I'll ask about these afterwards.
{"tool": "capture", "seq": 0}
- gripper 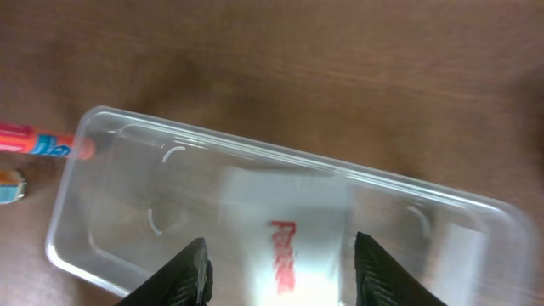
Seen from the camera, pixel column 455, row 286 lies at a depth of 24 centimeters.
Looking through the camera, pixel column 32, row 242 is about 34 centimeters away.
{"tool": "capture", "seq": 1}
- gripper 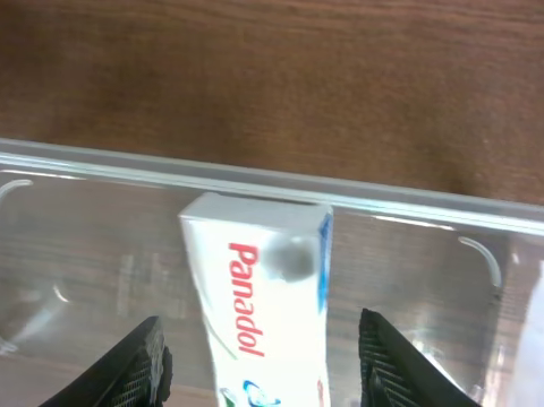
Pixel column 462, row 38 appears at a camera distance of 20 centimeters.
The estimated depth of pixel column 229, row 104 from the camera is 20 centimeters.
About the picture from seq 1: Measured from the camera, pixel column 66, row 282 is 20 centimeters away.
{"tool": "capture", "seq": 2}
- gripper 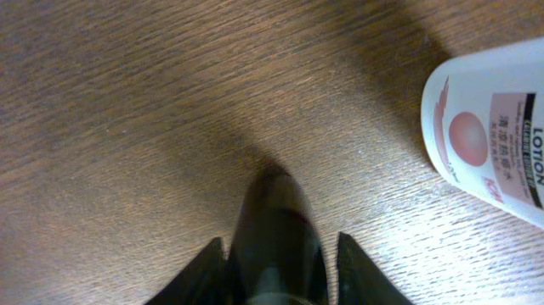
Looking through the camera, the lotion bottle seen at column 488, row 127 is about 9 centimeters away.
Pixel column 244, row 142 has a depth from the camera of 14 centimeters.
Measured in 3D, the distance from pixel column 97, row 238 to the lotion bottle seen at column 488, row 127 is 19 centimeters.
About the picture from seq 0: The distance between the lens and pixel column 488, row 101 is 25 centimeters.
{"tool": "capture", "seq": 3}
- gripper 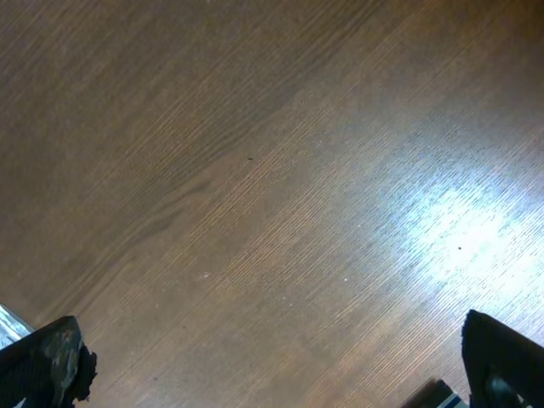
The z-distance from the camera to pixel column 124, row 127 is 32 centimeters.
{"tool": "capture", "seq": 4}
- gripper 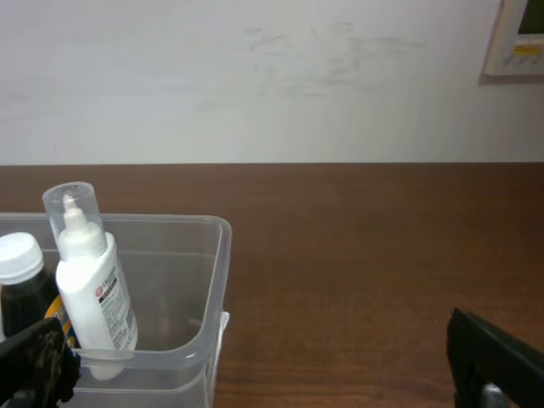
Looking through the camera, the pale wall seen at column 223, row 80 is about 56 centimeters away.
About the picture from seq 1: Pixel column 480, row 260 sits 20 centimeters from the camera.
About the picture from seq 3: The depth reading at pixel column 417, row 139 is 35 centimeters.
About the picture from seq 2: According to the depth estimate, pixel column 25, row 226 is 16 centimeters from the camera.
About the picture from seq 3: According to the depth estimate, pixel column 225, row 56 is 32 centimeters from the camera.
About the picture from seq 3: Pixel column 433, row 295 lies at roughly 38 centimeters from the camera.
